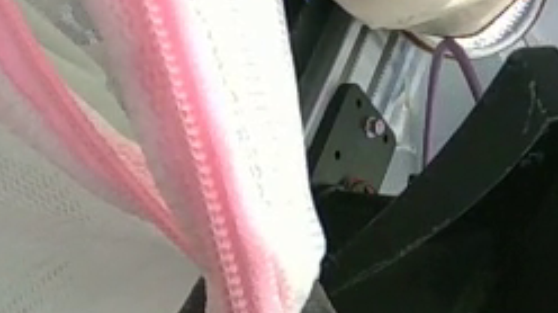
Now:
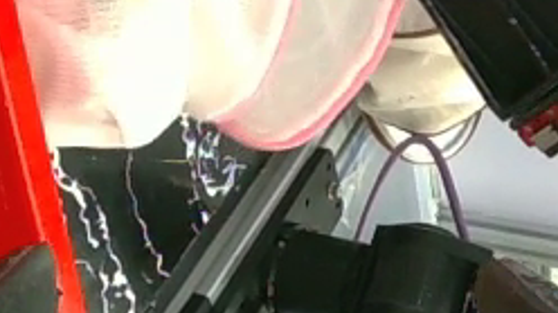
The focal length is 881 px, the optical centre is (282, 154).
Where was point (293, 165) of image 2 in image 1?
[313, 115]
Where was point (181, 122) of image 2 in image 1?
hidden
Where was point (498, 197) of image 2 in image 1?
out of view
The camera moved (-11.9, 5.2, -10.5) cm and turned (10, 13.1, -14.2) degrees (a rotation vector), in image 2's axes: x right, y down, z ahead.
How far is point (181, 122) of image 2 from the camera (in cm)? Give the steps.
Match in image 1: hidden, so can't triangulate
Depth ≈ 50.4 cm
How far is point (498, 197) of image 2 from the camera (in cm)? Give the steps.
Match in image 1: out of view, so can't triangulate
Depth ≈ 92.4 cm
